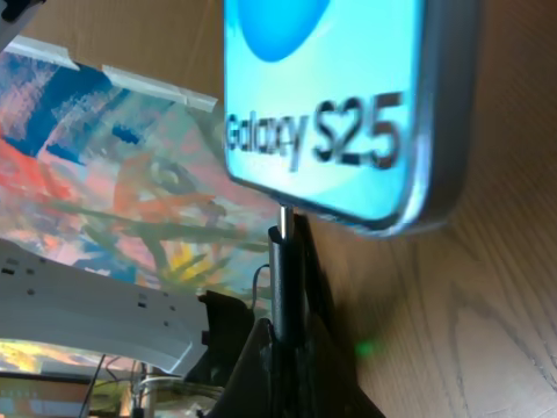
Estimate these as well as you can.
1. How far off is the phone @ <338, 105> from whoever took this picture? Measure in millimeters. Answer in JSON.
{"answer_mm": 51}
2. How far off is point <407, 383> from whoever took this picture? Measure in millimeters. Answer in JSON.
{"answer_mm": 334}
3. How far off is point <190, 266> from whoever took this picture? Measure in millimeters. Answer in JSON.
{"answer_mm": 1274}
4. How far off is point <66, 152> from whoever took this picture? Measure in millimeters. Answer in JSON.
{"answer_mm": 873}
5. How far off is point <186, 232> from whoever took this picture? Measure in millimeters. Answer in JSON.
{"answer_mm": 1143}
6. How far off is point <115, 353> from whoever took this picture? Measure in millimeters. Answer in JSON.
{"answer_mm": 317}
